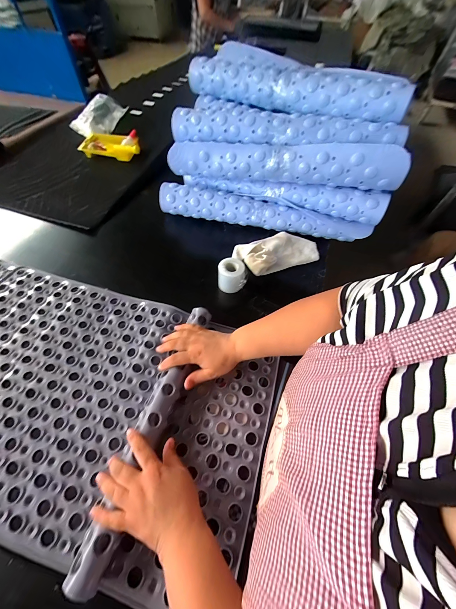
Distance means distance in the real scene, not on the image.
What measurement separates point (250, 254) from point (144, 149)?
0.800 meters

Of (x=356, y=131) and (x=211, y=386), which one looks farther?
(x=356, y=131)

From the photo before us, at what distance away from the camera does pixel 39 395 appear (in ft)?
1.482

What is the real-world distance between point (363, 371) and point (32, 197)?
3.599ft

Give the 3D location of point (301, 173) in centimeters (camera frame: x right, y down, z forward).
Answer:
(19.6, -34.8, 63.2)

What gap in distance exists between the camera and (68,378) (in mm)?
472

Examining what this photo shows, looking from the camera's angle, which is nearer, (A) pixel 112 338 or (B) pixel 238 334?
(B) pixel 238 334

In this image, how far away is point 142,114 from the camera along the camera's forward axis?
1.198 m

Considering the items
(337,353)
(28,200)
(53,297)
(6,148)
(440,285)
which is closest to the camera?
(440,285)

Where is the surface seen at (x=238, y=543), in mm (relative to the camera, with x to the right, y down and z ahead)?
(16, 355, 353)

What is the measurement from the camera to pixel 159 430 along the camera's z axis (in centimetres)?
40.5

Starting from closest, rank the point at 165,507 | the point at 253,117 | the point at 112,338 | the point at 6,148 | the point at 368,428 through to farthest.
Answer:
the point at 368,428 < the point at 165,507 < the point at 112,338 < the point at 253,117 < the point at 6,148

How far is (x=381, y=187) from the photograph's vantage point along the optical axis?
606mm

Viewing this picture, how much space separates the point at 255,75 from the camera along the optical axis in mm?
704

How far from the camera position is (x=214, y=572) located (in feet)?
0.878

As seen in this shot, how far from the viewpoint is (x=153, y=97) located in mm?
1351

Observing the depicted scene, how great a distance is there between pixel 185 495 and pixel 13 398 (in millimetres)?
374

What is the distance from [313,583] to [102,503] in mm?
311

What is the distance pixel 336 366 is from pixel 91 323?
1.687ft

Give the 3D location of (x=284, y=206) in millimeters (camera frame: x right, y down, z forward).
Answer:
(172, -298, 724)

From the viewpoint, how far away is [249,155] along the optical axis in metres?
0.647

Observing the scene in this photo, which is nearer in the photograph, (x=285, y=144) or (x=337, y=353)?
(x=337, y=353)

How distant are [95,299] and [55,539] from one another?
0.432 meters
